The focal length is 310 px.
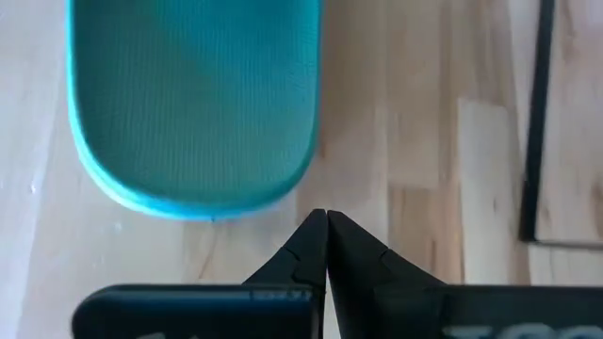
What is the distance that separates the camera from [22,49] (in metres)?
0.105

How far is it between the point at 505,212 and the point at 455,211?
0.110ft

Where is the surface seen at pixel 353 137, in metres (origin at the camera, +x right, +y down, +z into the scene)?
(0.023, -0.016, 0.140)

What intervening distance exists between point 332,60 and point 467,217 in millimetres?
103

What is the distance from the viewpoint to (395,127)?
0.147 meters

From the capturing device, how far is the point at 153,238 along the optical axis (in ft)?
0.359

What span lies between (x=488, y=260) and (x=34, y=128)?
0.202 meters

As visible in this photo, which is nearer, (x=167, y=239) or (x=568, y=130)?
(x=167, y=239)

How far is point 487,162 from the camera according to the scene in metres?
0.162

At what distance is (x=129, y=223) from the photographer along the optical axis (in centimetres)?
10.8

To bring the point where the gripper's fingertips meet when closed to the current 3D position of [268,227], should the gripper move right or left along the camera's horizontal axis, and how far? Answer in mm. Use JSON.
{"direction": "left", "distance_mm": 24}

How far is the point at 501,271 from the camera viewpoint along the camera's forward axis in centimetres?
15.5

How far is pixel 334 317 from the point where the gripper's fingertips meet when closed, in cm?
4.4

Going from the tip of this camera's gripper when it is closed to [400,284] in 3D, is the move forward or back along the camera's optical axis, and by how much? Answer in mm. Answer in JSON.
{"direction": "back", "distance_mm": 52}

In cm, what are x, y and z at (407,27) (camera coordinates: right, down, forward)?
(5.4, -7.6, 15.8)

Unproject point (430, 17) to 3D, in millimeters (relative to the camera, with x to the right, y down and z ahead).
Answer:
(68, -84, 164)

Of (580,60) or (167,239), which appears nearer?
(167,239)

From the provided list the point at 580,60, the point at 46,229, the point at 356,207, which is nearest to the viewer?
the point at 46,229

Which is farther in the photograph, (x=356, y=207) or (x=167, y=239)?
(x=356, y=207)

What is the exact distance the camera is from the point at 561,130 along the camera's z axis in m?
0.184

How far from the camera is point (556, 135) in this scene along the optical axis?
0.598 ft

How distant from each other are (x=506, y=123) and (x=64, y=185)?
21.0 centimetres

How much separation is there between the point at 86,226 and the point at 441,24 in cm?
19.1

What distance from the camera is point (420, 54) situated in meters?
0.158

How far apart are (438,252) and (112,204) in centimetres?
14.0

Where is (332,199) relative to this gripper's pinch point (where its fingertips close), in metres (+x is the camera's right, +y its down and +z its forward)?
(0.002, -0.008, 0.023)

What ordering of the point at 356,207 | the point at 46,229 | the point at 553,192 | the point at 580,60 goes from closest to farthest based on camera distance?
the point at 46,229
the point at 356,207
the point at 553,192
the point at 580,60
